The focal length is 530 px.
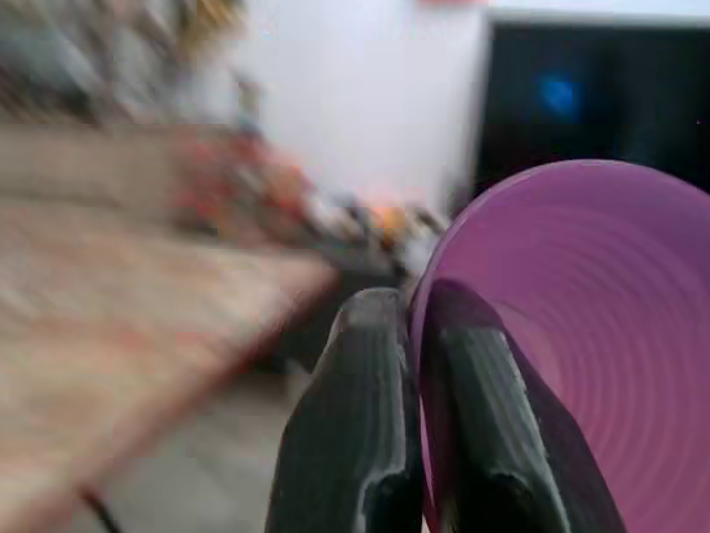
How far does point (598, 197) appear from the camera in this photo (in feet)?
0.346

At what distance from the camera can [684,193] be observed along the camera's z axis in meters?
0.098

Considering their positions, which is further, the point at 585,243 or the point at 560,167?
the point at 585,243

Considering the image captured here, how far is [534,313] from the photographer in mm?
142

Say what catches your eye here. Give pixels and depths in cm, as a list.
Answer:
- purple plastic cup (597, 362): 13.0 cm

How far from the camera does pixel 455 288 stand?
86mm

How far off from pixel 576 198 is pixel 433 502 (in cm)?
6.7

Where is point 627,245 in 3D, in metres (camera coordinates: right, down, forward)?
(0.060, -0.005, 0.114)

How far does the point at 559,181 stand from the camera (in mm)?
102

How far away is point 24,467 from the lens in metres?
0.394

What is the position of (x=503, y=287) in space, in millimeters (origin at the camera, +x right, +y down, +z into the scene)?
(39, 5, 137)

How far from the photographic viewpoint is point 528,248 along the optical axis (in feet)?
0.406

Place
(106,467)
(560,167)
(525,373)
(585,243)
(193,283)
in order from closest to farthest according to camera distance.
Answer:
(525,373)
(560,167)
(585,243)
(106,467)
(193,283)

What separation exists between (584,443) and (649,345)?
0.071 meters

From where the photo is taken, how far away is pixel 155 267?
94.6cm

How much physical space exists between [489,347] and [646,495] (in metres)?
0.083

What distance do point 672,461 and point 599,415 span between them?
18mm

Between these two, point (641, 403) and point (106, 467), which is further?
point (106, 467)
